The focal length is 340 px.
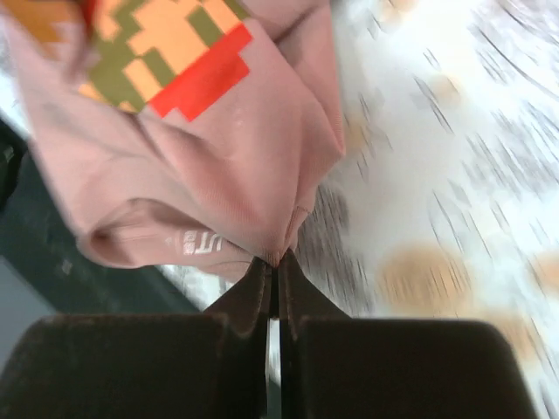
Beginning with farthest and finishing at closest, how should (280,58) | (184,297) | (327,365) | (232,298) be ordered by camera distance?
(184,297), (280,58), (232,298), (327,365)

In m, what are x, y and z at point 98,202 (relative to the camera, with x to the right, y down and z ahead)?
(-0.095, -0.006, 0.178)

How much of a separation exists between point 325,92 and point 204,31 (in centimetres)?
5.4

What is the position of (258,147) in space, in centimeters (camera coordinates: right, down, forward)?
(-0.8, -2.6, 13.4)

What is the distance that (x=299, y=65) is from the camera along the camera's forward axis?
0.143 m

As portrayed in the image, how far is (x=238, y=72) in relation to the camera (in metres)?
0.134

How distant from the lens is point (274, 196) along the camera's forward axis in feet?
0.434

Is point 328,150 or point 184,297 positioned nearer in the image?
point 328,150

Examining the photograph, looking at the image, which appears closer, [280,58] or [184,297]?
[280,58]

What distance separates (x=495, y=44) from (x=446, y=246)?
0.082 m

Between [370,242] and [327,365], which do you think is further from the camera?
[370,242]

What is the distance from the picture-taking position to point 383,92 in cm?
14.4

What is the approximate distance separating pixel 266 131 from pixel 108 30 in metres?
0.080

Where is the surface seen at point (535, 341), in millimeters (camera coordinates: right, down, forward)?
(113, 57, 150)

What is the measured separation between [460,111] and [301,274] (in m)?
0.092

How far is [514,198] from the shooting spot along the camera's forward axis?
137 mm

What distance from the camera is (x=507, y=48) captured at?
4.90 inches

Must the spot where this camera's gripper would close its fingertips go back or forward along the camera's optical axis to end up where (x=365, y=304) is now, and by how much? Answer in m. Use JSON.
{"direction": "forward", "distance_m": 0.026}

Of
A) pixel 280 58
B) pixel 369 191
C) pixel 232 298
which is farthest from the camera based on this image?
pixel 369 191

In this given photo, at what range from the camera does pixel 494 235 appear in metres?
0.144

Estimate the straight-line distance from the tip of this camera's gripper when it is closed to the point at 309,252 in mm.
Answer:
34

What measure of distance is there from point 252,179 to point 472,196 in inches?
3.61

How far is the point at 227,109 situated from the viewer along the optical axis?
0.136m

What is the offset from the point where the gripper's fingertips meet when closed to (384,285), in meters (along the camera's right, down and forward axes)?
(0.053, 0.016, 0.019)

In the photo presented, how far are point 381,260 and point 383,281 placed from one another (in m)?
0.011

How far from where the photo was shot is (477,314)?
15.6 centimetres

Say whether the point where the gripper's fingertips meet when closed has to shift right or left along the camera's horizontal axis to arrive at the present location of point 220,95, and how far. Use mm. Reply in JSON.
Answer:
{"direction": "left", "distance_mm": 22}
